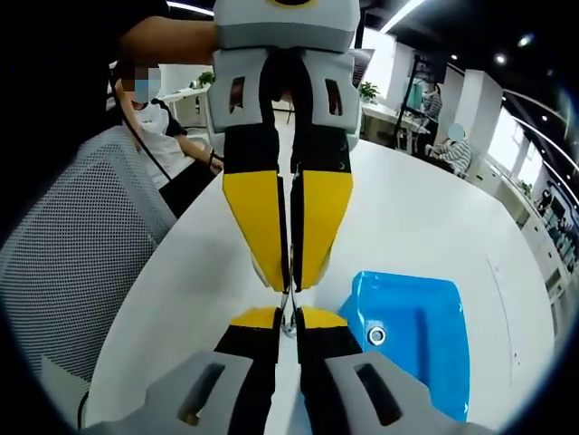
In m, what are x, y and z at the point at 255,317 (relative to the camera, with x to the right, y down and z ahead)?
(-0.018, 0.049, 0.089)

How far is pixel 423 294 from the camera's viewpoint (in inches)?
5.82

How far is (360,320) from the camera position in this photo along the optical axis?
0.11 metres

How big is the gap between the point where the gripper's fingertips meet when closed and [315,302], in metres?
0.05

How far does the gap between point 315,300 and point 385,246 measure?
0.13 metres

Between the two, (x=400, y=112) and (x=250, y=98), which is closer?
(x=250, y=98)

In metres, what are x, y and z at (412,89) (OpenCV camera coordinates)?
(1.094, -1.195, 1.153)

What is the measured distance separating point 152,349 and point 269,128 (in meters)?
0.20

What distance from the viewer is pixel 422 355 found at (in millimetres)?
123

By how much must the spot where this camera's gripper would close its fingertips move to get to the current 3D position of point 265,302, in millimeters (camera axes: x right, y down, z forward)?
(-28, 14, 43)

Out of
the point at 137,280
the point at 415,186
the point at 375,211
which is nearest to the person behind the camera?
the point at 137,280

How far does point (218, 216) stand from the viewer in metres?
0.24

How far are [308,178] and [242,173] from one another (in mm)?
26

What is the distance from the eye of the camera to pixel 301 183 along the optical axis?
0.07m

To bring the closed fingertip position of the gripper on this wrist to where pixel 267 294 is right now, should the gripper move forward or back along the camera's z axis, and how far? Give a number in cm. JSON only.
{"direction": "forward", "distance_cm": 4.8}

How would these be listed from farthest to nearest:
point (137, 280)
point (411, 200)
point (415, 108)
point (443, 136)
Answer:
point (443, 136) → point (415, 108) → point (411, 200) → point (137, 280)

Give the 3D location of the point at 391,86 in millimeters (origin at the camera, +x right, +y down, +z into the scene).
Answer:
(2053, -2765, 2787)

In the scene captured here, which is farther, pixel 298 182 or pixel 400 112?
pixel 400 112

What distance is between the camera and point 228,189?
0.07 m

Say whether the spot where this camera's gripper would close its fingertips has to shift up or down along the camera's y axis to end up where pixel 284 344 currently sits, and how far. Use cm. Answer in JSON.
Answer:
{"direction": "down", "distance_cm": 4.3}

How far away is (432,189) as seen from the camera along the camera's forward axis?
39.8 cm

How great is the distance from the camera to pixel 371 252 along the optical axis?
0.23 meters

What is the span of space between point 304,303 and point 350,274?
0.06 metres

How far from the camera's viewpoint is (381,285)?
0.470ft

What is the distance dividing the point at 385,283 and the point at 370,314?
46mm

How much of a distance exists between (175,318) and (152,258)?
0.08m

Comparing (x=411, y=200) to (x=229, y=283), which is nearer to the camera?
(x=229, y=283)
